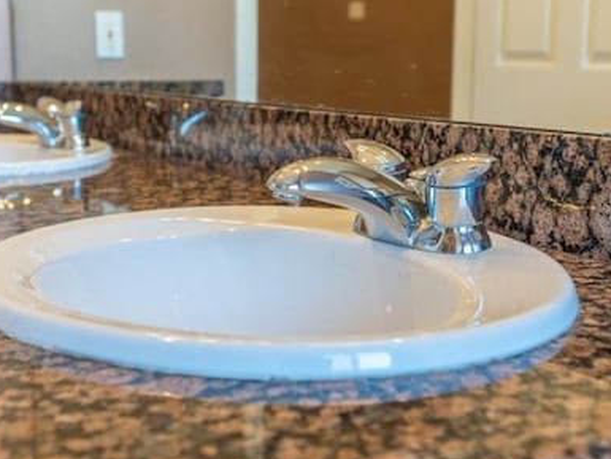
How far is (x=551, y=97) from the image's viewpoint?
1.03 m

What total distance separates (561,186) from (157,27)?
139cm

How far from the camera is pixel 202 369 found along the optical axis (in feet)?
1.78

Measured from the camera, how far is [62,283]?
2.75 ft

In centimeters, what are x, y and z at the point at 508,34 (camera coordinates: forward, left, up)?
(115, -25, 24)

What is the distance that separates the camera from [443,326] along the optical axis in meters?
0.64

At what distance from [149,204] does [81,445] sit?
2.47 feet

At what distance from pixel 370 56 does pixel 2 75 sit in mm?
1280

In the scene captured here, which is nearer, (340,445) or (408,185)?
(340,445)

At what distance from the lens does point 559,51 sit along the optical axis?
1.08m

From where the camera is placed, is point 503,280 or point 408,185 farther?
point 408,185

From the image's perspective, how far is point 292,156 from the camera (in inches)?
52.0

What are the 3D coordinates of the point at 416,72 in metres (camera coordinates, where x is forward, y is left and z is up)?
(1.23, -0.15, 0.21)

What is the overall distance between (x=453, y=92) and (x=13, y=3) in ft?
4.83

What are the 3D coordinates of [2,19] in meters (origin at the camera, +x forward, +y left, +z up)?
(2.26, 0.75, 0.52)

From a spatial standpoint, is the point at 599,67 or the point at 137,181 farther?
the point at 137,181

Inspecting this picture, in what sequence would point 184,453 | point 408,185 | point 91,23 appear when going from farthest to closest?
point 91,23 → point 408,185 → point 184,453

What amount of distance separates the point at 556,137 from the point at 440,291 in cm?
23

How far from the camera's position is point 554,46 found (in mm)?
1080

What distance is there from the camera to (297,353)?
1.77 ft

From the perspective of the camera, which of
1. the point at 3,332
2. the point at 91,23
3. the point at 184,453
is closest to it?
the point at 184,453

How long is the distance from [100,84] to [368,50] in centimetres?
97

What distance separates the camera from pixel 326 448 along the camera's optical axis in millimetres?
453
